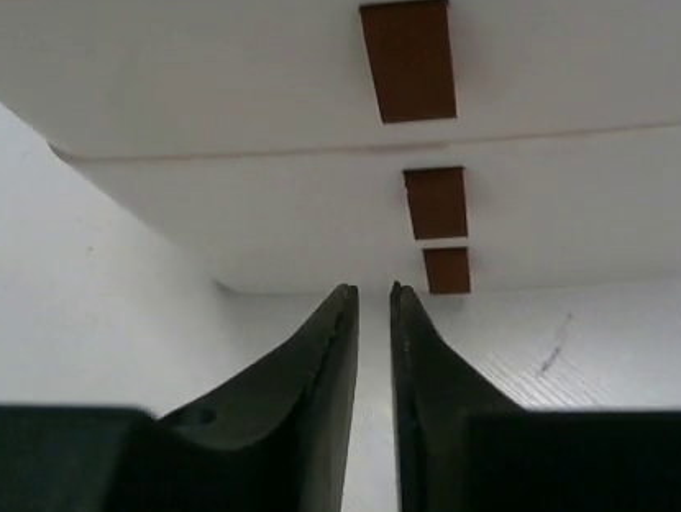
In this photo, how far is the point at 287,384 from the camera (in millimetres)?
91

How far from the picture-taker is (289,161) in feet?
0.707

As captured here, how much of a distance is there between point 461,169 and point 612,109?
0.052m

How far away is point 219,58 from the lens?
167mm

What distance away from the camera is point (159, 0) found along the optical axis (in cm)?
14.8

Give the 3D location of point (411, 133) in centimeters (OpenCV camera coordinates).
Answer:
(2.2, -3.7, 19.3)

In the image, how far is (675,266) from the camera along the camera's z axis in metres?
0.296

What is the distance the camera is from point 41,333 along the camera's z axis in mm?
379

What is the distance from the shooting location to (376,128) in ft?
0.629

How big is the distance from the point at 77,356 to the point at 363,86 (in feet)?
0.874

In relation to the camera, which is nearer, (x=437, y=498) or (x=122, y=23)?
(x=437, y=498)

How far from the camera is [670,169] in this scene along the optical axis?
0.684 feet

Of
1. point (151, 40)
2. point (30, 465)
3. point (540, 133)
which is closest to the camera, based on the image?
point (30, 465)

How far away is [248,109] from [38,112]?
64 mm

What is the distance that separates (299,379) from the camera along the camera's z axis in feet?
0.303

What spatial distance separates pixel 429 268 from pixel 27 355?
23.7 cm

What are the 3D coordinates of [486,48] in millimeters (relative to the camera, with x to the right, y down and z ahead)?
(36, -52, 155)

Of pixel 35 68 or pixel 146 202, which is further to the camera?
pixel 146 202

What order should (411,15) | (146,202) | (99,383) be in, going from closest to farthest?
(411,15)
(146,202)
(99,383)

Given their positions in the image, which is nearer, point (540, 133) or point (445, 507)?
point (445, 507)

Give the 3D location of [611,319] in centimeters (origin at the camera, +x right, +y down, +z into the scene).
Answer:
(13.5, 3.2, 31.2)

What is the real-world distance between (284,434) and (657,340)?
0.284 meters

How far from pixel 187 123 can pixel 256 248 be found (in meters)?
0.102
